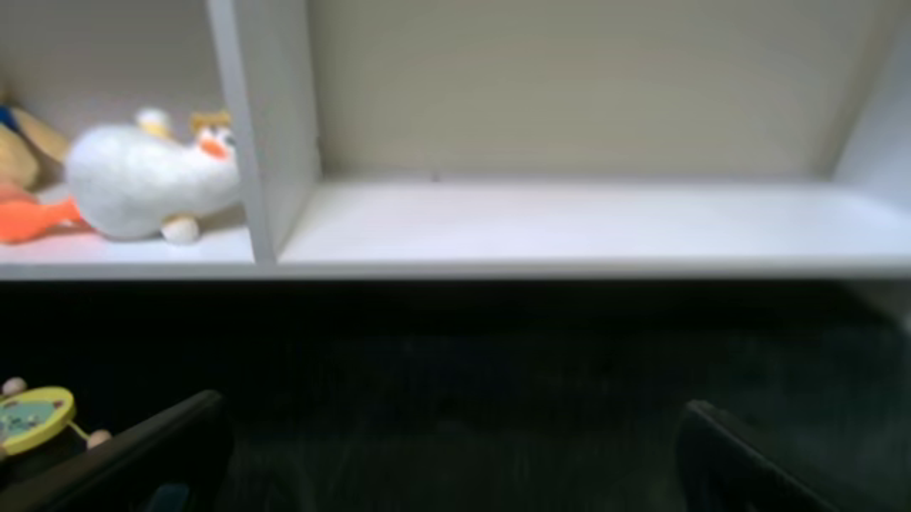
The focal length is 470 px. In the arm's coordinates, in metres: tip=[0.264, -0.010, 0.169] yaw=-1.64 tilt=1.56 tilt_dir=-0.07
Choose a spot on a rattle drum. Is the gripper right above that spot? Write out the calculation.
Rattle drum: pixel (34, 418)
Where the gripper would land: below the image
Offset right in the image ≈ -0.253 m
Offset up in the image ≈ 0.120 m
Image right, in the arm's axes = (cos(yaw), sin(yaw)) = (cos(-1.64), sin(-1.64)) = (-0.069, -0.998)
Image up, in the arm's axes = (-sin(yaw), cos(yaw)) = (0.998, -0.069)
Move = offset right × image right + offset up × image up = -0.253 × (-0.069, -0.998) + 0.120 × (0.998, -0.069) = (0.137, 0.244) m
Goal = tip + move = (0.264, -0.010) + (0.137, 0.244) = (0.401, 0.234) m
Distance to move = √(0.137² + 0.244²) = 0.280 m
Lined up (within 0.02 m)? 0.280 ≥ 0.02, so no
